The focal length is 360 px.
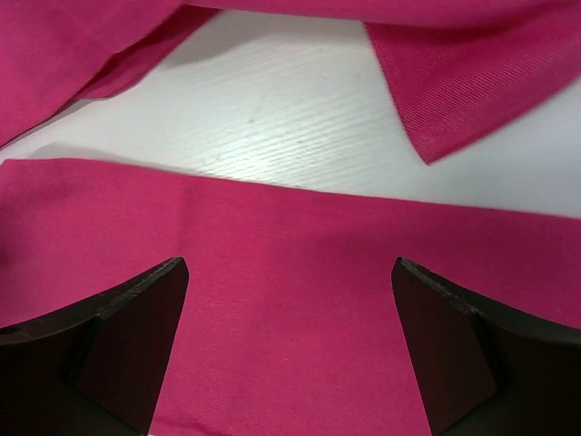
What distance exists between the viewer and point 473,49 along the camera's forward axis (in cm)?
20.2

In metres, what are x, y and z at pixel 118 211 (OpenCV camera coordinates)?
(-0.132, -0.004, 0.278)

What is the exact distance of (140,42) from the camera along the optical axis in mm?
250

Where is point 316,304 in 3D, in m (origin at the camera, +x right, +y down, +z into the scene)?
(0.020, 0.061, 0.248)

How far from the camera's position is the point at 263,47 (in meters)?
0.24

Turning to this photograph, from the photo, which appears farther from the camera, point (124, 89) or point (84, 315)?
point (124, 89)

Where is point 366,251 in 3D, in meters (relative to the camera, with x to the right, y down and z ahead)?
(0.052, 0.023, 0.235)

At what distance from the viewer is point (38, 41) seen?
0.26m

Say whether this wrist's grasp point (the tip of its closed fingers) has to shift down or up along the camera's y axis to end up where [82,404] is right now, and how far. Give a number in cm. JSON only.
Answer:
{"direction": "down", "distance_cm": 2.0}

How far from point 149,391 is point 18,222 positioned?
279 millimetres

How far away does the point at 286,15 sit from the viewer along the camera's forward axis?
23.2 cm

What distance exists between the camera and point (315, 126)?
23.6 cm

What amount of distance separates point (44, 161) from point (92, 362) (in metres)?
0.28

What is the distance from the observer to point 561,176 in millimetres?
202

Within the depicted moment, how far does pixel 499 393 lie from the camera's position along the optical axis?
0.237 feet

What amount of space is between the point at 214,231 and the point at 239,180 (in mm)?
41

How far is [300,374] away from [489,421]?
19.5cm

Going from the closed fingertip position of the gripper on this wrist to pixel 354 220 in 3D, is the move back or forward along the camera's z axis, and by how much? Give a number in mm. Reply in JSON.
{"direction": "forward", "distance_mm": 86}

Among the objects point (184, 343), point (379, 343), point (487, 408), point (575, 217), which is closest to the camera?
point (487, 408)

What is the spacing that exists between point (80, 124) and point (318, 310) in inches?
9.28

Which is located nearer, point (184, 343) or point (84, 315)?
point (84, 315)

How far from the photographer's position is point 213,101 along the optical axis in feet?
0.83

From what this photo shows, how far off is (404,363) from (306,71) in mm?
204

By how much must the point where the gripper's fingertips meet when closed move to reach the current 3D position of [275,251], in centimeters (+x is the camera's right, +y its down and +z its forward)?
(-0.8, 0.3, 10.2)

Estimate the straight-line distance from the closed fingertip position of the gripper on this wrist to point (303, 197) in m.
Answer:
0.10

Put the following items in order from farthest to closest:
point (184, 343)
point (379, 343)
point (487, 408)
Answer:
point (184, 343), point (379, 343), point (487, 408)

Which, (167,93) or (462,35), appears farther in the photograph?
(167,93)
